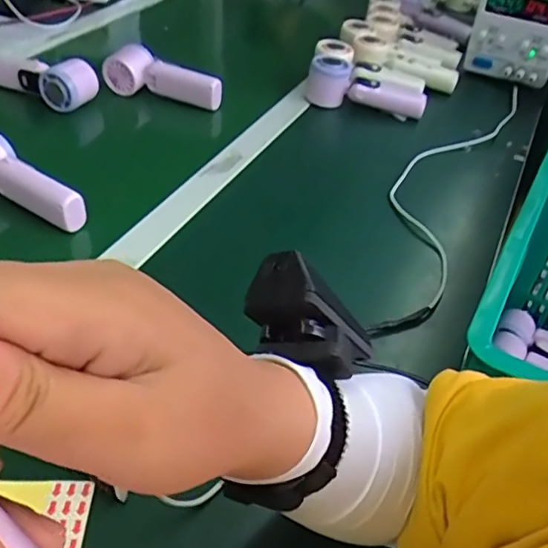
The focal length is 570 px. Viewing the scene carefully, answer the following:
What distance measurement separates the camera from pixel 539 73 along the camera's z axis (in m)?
0.829

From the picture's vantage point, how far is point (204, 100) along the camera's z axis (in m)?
0.804

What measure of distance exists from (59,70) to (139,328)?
0.718m

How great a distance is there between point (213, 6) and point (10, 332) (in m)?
1.503

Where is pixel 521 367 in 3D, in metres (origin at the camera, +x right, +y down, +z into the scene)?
(0.175, 0.066, 0.405)

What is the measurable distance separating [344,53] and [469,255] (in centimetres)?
42.2

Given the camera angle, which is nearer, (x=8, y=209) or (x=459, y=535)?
(x=459, y=535)

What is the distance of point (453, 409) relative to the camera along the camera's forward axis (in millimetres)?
292

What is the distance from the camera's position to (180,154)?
0.859 metres

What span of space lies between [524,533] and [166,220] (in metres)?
0.605

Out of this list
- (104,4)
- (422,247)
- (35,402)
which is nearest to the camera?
(35,402)

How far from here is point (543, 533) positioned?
0.222 m

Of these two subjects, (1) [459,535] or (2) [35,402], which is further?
(1) [459,535]

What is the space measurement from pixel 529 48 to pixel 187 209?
1.721ft

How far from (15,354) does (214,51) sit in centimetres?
141.0

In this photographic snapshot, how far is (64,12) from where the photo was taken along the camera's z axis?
112.8 cm

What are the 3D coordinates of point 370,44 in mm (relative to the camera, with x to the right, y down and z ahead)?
(153, -363, 907)

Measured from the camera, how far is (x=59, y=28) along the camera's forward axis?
985 mm

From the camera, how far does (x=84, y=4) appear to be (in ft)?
3.666

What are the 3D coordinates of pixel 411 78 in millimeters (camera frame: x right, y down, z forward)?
(200, -286, 838)

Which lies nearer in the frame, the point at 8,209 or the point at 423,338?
the point at 423,338

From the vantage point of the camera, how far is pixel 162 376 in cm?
14.4

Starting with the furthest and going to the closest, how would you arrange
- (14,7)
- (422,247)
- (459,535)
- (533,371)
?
1. (14,7)
2. (422,247)
3. (533,371)
4. (459,535)
